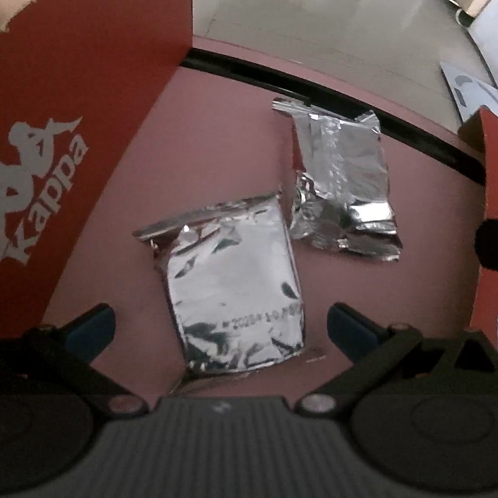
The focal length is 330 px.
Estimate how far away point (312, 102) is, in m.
0.212
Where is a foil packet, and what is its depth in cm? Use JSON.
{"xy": [224, 261], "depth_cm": 13.3}
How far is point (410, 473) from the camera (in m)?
0.034
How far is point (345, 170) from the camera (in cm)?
15.1
